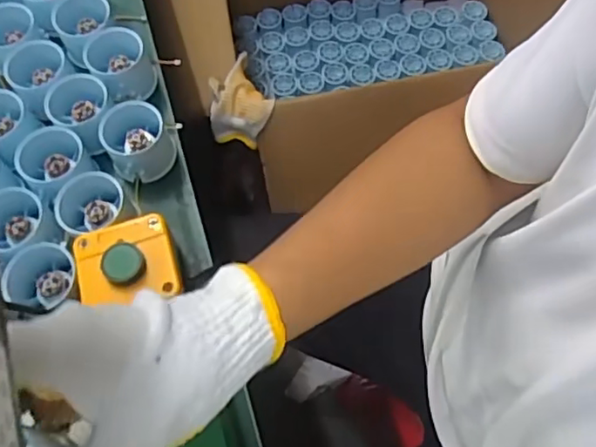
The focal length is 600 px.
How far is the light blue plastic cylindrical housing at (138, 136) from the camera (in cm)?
51.1
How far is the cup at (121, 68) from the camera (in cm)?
54.8
